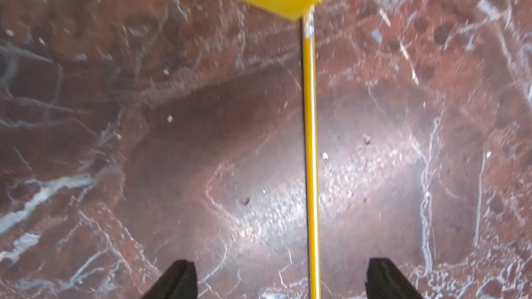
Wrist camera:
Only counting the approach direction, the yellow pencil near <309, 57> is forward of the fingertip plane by 105mm.
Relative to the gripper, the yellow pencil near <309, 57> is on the right.
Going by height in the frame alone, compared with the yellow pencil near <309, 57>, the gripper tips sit lower.
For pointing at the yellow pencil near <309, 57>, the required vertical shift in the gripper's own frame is up.
